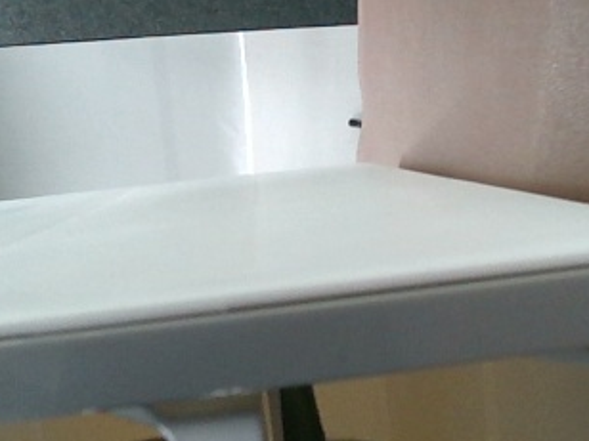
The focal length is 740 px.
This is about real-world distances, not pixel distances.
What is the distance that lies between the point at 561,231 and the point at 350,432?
7.33 inches

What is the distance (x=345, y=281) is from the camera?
92mm

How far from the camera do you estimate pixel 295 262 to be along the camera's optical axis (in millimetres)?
107

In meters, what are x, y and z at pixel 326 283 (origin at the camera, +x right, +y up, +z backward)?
(0.004, -0.008, -0.092)

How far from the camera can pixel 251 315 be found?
90 mm

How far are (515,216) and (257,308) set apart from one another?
0.07 metres

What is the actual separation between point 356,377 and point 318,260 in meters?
0.02

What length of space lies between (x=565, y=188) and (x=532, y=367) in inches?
3.09

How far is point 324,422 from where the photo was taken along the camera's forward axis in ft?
0.48

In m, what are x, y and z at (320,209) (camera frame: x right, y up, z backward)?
(0.007, 0.003, -0.193)

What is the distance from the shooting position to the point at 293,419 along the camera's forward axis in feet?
0.44

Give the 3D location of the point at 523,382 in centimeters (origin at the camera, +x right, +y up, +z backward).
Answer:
(4.7, -3.3, -15.4)

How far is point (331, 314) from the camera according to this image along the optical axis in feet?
0.30

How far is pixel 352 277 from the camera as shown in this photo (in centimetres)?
9.3

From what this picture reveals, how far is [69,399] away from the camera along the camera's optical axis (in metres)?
0.09

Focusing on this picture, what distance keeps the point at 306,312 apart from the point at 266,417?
2.0 centimetres

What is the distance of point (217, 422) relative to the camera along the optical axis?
0.10 m
